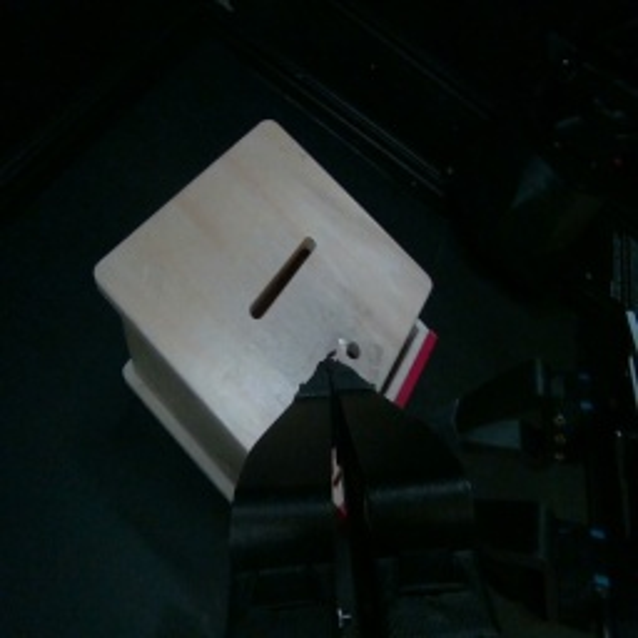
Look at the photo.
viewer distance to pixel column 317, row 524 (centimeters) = 7
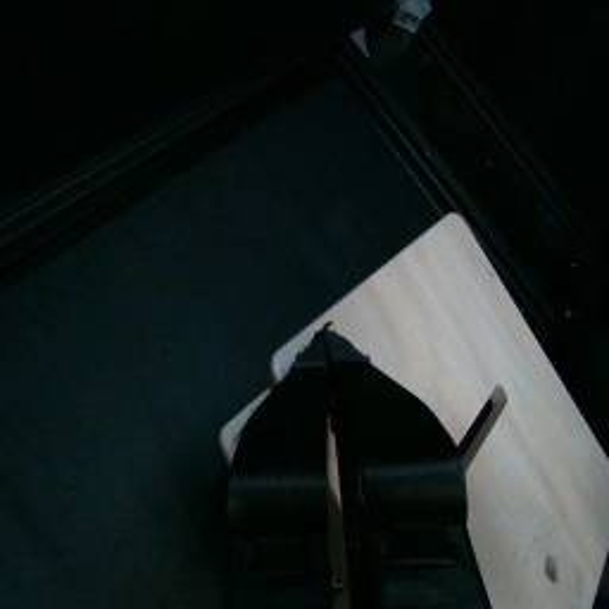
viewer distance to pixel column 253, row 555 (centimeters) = 7
